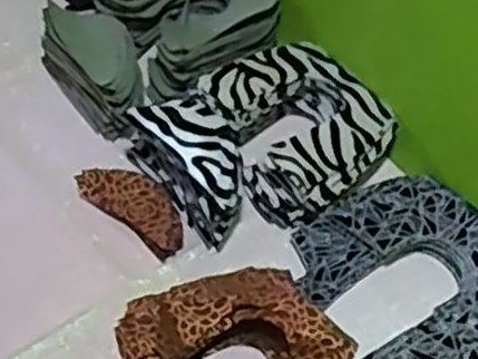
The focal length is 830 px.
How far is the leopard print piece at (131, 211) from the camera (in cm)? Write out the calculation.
Endpoints: (84, 169), (182, 247)
Real size ≈ 10.8 cm
Size in the image = √((182 − 84)² + (247 − 169)²) = 125 px
Depth = focal length × real size ÷ size in the image = 830 × 10.8 ÷ 125 = 71.7 cm
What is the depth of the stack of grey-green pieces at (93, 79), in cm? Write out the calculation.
Endpoints: (43, 9), (127, 127)
Real size ≈ 13.2 cm
Size in the image = √((127 − 43)² + (127 − 9)²) = 145 px
Depth = focal length × real size ÷ size in the image = 830 × 13.2 ÷ 145 = 75.6 cm
